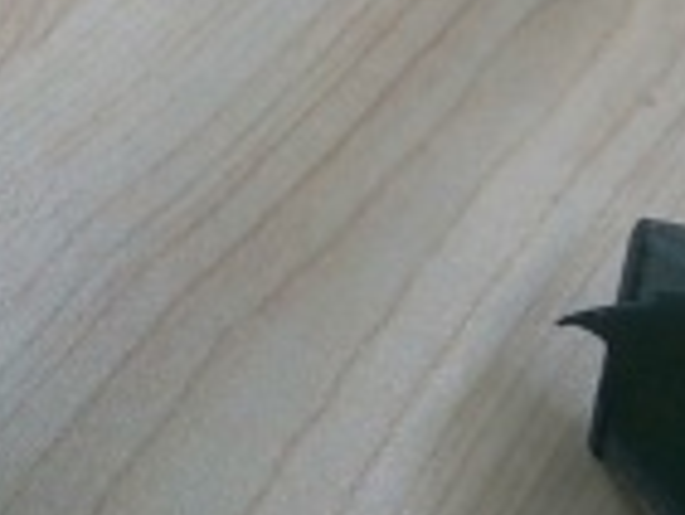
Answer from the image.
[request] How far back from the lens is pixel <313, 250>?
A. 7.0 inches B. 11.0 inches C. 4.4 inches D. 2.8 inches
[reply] C. 4.4 inches
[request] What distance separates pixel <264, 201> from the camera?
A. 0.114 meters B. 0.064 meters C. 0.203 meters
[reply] A. 0.114 meters
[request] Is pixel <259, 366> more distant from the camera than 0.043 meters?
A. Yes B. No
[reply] A. Yes
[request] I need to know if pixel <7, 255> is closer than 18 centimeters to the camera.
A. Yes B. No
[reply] A. Yes
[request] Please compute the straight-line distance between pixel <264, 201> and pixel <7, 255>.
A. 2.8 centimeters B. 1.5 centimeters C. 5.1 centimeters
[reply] A. 2.8 centimeters
